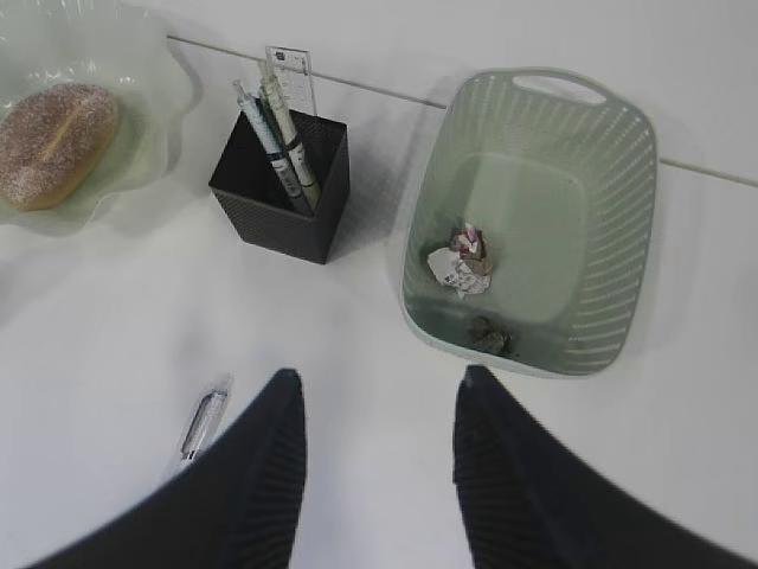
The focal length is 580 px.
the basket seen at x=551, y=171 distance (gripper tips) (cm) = 41.4
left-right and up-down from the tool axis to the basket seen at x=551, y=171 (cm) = 15.6 right and 6.2 down
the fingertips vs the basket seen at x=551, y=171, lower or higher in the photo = lower
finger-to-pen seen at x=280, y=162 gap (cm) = 31.7
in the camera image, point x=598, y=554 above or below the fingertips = below
